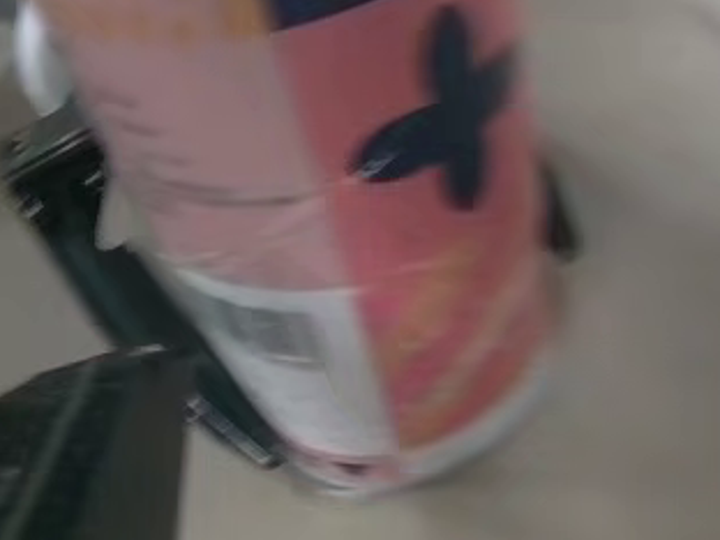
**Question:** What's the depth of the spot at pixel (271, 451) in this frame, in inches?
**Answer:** 6.5 in

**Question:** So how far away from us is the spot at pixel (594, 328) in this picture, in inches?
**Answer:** 6.9 in

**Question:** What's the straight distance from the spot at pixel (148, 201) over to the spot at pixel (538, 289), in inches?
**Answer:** 2.6 in

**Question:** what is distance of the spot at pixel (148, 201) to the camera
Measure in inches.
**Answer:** 5.0 in

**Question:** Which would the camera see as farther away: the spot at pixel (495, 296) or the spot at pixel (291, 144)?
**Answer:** The spot at pixel (495, 296)

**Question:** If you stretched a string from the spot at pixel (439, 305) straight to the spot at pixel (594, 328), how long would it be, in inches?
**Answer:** 2.0 in

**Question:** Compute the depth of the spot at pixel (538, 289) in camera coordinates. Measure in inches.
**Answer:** 6.1 in

